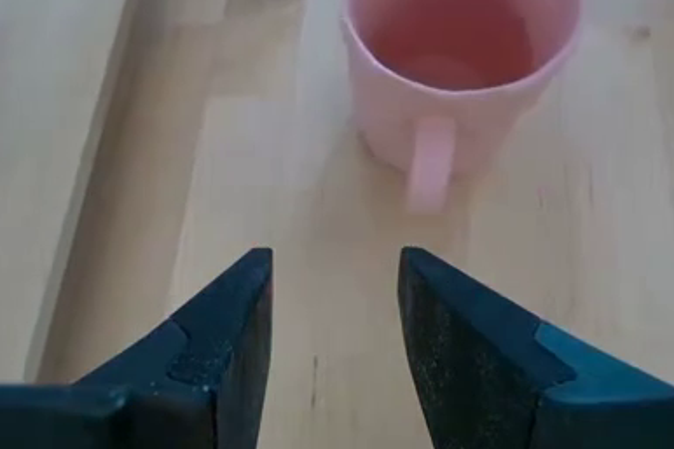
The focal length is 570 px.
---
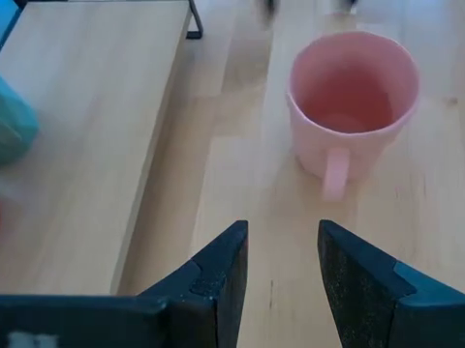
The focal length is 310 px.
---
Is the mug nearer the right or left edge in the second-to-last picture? right
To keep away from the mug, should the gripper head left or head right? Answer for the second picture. left
